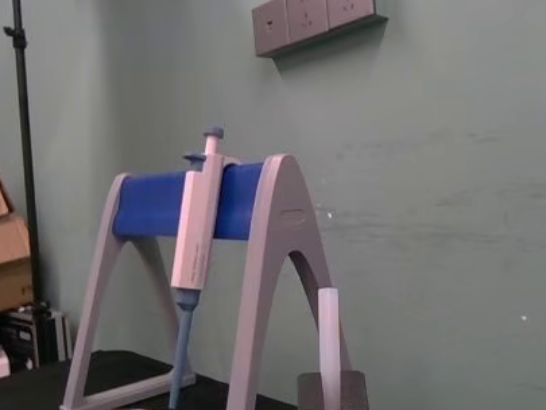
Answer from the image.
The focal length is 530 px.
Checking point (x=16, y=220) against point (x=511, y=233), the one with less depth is point (x=511, y=233).
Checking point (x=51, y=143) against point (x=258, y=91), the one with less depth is point (x=258, y=91).
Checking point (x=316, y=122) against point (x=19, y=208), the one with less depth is point (x=316, y=122).
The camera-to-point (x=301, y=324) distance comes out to ninety-seven centimetres.
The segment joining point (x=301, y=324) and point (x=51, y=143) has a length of one hundred nineteen centimetres.
